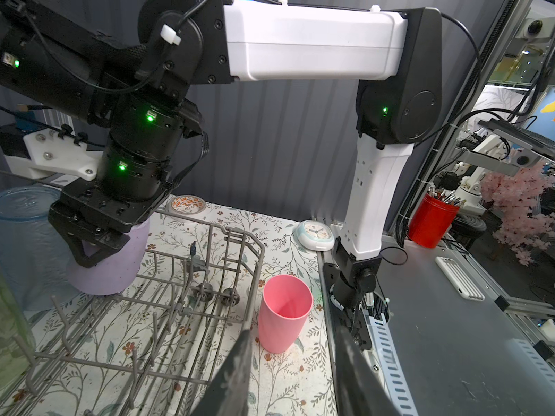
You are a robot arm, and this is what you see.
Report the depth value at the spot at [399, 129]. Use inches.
11.1 in.
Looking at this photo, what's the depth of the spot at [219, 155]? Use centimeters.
About 68.7 cm from the camera.
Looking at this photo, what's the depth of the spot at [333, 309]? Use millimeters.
It's 471 mm away.
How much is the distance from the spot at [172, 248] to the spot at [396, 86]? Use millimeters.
That's roughly 506 mm.
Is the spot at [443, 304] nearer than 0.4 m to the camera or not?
No
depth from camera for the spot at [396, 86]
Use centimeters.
About 26.4 cm.
